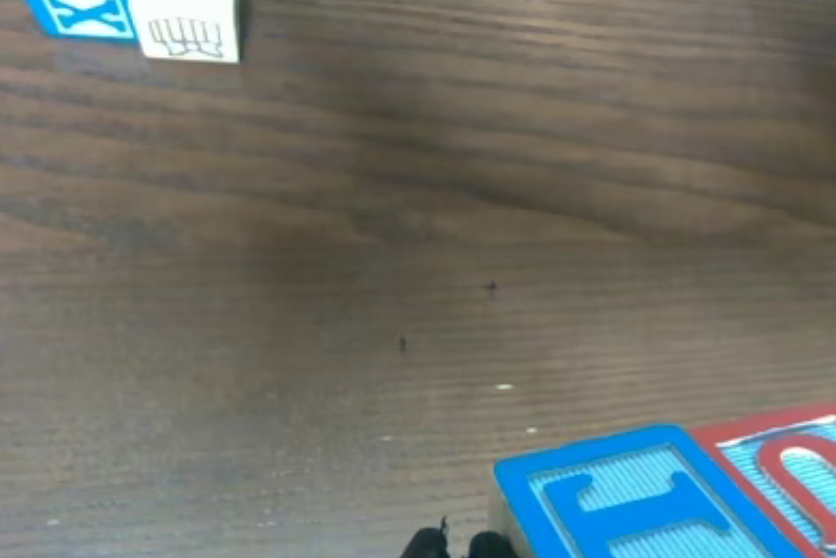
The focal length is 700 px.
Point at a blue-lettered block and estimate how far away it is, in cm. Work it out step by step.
Location: (80, 11)
Endpoints: (30, 6), (130, 16)
Apparent span = sqrt((130 - 30)^2 + (16 - 6)^2) = 100 px
Physical span: about 3.0 cm
Depth = focal length * physical span / apparent span = 700 * 3.0 / 100 = 21.0 cm
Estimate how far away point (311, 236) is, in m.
0.236
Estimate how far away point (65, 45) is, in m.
0.227
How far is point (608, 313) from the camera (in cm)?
25.8
